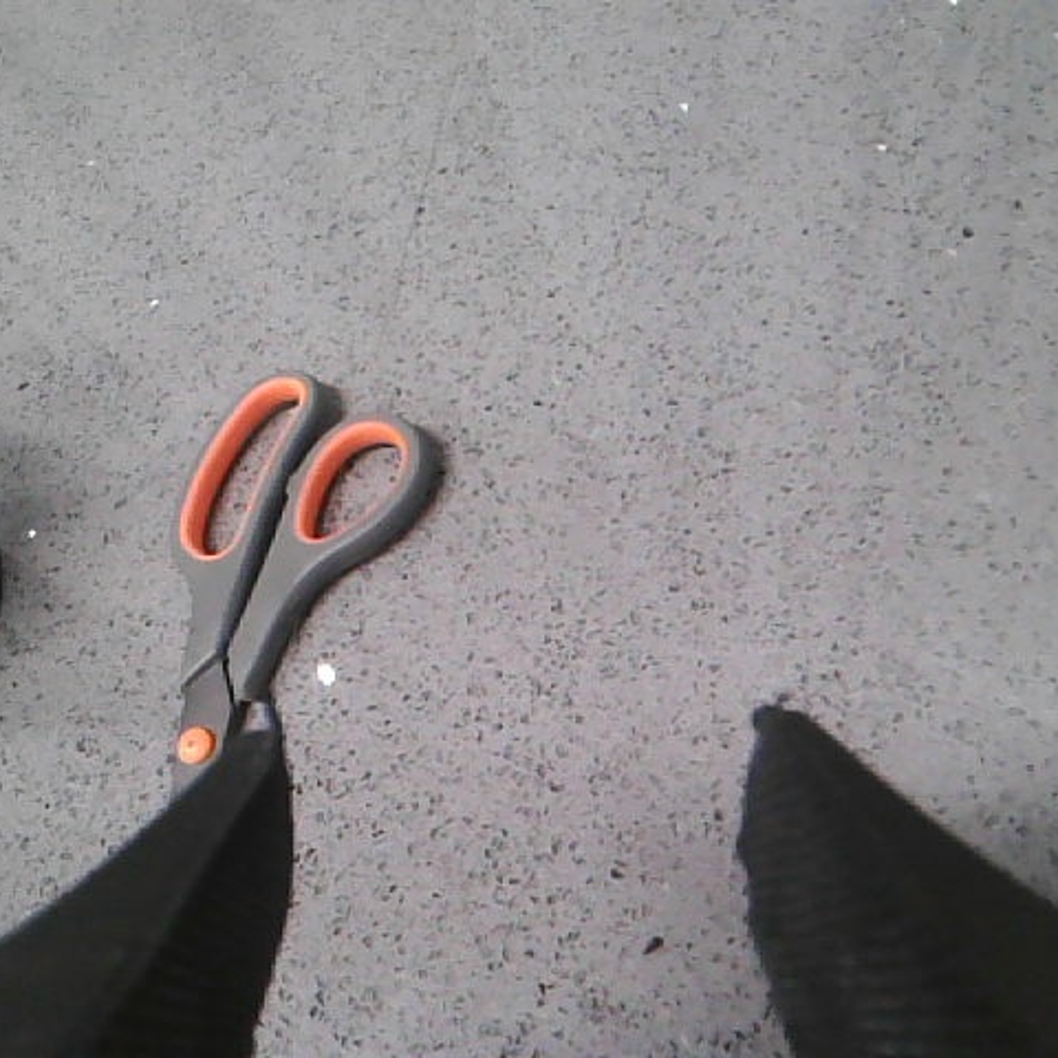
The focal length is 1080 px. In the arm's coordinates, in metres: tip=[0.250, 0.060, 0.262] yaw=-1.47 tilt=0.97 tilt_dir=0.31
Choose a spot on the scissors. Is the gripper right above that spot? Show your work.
Scissors: pixel (254, 589)
Going straight down, the gripper lands at: (732, 1004)
Error right in the picture ≈ -0.118 m
Error up in the picture ≈ 0.113 m
Picture right, in the arm's axes = (cos(yaw), sin(yaw)) = (cos(-1.47), sin(-1.47)) = (0.101, -0.995)
Picture up, in the arm's axes = (-sin(yaw), cos(yaw)) = (0.995, 0.101)
Move = error right · picture right + error up · picture up = -0.118 · (0.101, -0.995) + 0.113 · (0.995, 0.101) = (0.101, 0.129) m
Target = tip + move = (0.250, 0.060) + (0.101, 0.129) = (0.351, 0.189) m
Distance to move = √(0.101² + 0.129²) = 0.164 m
Lined up (within 0.02 m)? 0.164 ≥ 0.02, so no
